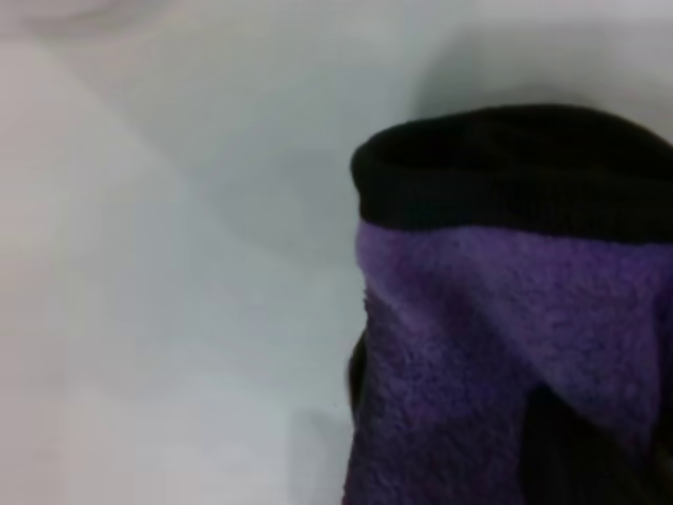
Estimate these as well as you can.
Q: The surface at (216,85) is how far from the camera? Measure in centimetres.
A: 12.9 cm
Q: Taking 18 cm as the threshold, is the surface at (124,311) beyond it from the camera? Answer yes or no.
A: No
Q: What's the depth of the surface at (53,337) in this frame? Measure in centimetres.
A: 15.0 cm
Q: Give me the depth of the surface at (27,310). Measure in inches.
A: 5.9 in
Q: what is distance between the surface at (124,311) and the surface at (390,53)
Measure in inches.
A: 3.2 in
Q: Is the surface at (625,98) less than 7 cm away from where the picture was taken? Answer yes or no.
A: No
